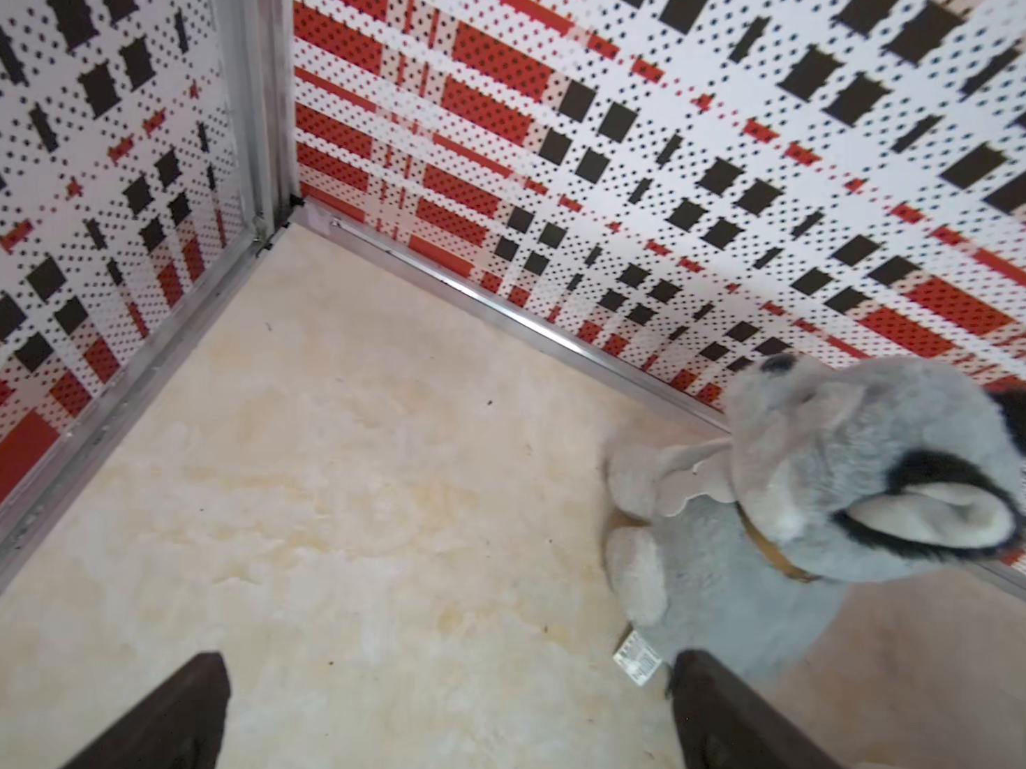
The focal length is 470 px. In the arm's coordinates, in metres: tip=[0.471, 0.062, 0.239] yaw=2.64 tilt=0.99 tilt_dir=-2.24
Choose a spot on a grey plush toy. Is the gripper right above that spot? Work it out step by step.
Grey plush toy: at (823, 504)
Where the gripper would land: (352, 683)
Gap right in the image ≈ 0.194 m
Gap up in the image ≈ 0.068 m
Image right, in the arm's axes = (cos(yaw), sin(yaw)) = (cos(2.64), sin(2.64)) = (-0.877, 0.481)
Image up, in the arm's axes = (-sin(yaw), cos(yaw)) = (-0.481, -0.877)
Move = gap right · image right + gap up · image up = 0.194 · (-0.877, 0.481) + 0.068 · (-0.481, -0.877) = (-0.203, 0.034) m
New position = tip + move = (0.471, 0.062) + (-0.203, 0.034) = (0.268, 0.096) m
Distance to move = √((-0.203)² + 0.034²) = 0.206 m
Lined up (within 0.02 m)? 0.206 ≥ 0.02, so no
